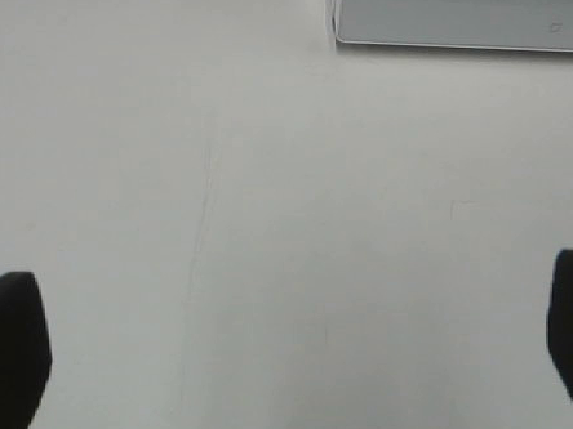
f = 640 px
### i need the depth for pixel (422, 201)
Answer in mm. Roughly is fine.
441

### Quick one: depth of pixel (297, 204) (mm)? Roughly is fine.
437

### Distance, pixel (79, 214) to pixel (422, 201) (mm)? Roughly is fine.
232

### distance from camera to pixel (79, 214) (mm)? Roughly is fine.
429

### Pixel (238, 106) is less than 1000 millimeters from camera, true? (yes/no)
yes

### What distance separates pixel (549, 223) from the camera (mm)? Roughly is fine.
431

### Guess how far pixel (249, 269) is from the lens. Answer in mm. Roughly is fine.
406

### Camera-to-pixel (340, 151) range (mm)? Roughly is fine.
467

